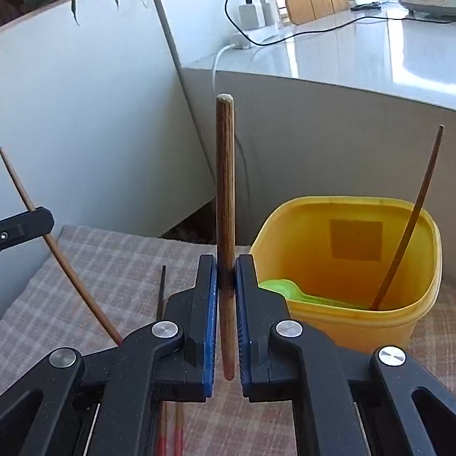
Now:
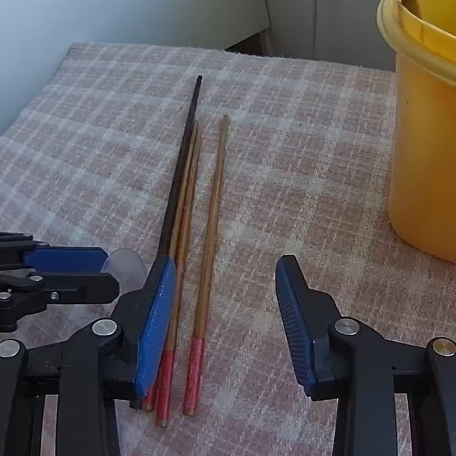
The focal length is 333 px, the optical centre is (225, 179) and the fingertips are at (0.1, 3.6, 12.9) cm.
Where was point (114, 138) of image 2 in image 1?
[109, 311]
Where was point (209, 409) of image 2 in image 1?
out of view
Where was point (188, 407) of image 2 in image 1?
out of view
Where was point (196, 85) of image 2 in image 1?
[162, 273]
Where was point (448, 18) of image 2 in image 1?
[304, 236]
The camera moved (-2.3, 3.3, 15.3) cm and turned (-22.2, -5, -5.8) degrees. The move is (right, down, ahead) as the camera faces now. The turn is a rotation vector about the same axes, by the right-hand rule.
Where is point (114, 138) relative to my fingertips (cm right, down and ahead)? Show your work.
Same point in image 1: (109, 311)
Lens distortion: too large to triangulate
Estimated depth: about 29.4 cm
Right of the camera: about -10.3 cm
Down from the camera: about -3.8 cm
Offset = (right, down, depth) - fingertips = (-10.3, -3.8, 29.4) - (0.1, 3.6, 12.9) = (-10.4, -7.4, 16.5) cm
Between the fingers? no
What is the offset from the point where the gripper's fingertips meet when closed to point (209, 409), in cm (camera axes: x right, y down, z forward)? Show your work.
Same point in image 1: out of view, so can't triangulate
Estimated depth: about 14.9 cm
Right of the camera: about -0.8 cm
Down from the camera: about 12.5 cm
Offset = (right, down, depth) - fingertips = (-0.8, 12.5, 14.9) - (0.1, 3.6, 12.9) = (-0.9, 8.9, 2.0) cm
Between the fingers? no
